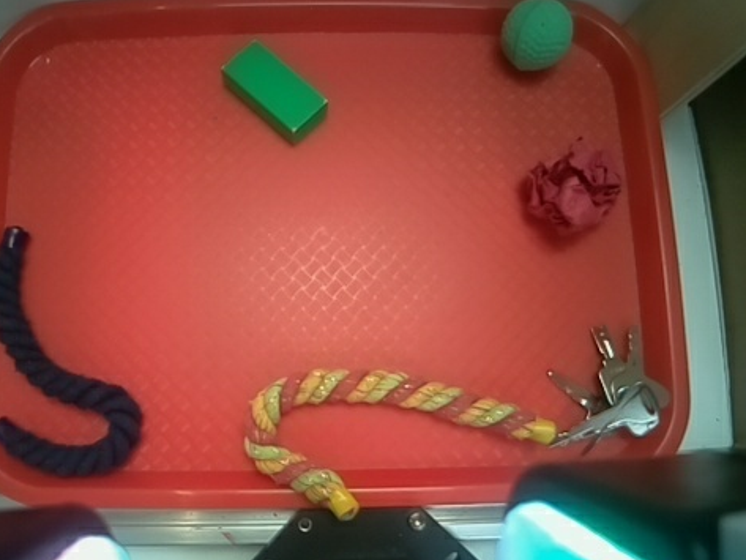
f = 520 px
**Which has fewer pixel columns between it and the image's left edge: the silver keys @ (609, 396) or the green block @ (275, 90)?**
the green block

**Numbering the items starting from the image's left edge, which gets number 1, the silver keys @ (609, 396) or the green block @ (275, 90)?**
the green block

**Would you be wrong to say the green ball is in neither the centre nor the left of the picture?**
no

